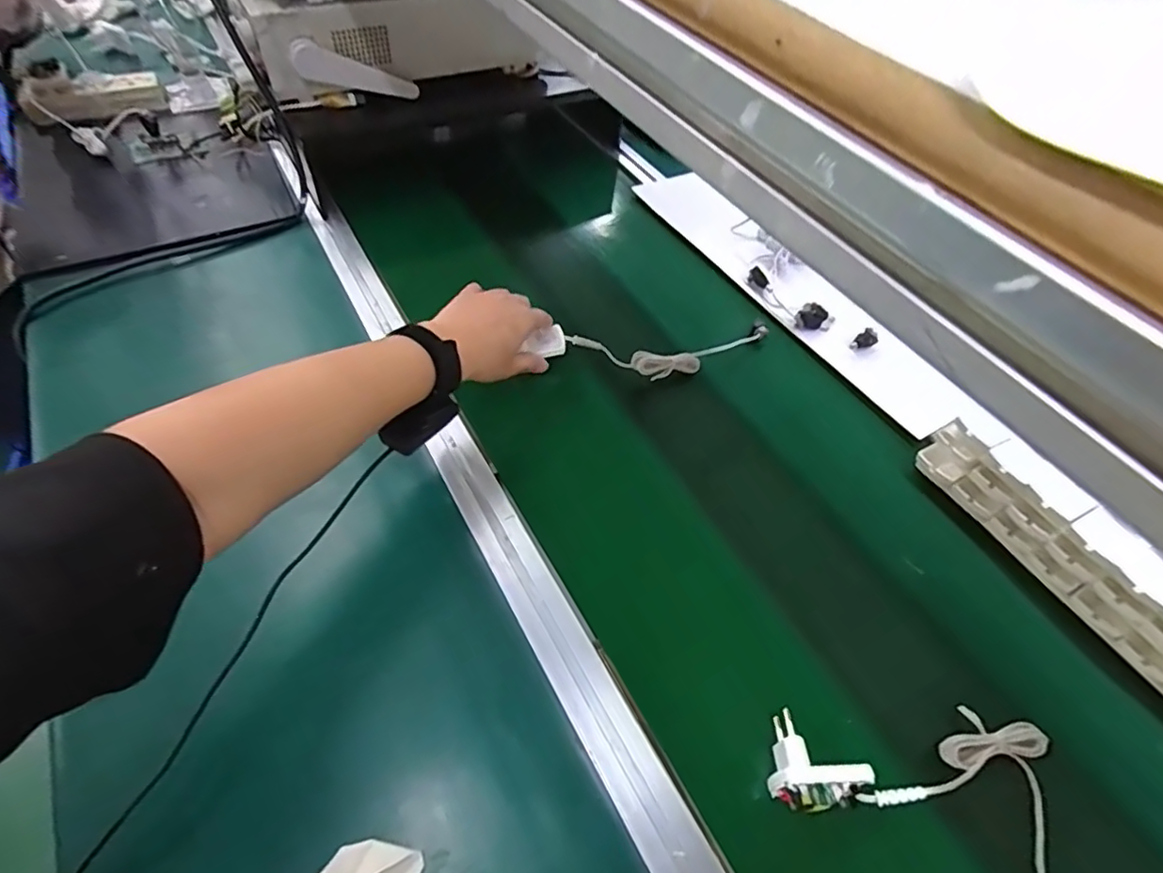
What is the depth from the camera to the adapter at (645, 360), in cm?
63.6
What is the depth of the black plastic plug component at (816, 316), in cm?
68.1
